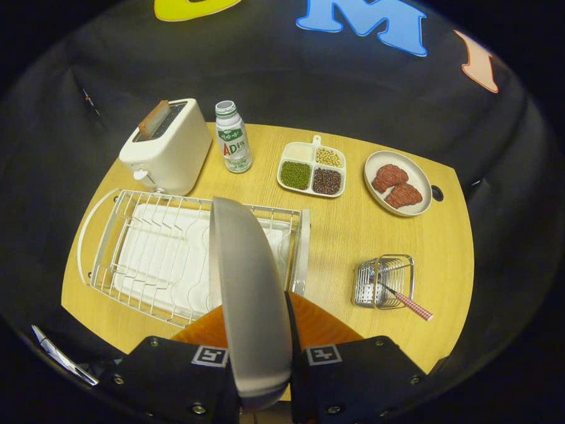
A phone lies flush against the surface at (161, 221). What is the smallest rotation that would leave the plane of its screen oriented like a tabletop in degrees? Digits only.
2
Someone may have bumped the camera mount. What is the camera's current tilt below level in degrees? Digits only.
66
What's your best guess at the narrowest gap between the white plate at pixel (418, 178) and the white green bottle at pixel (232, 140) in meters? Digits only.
0.26
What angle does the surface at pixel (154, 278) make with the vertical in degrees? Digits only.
89
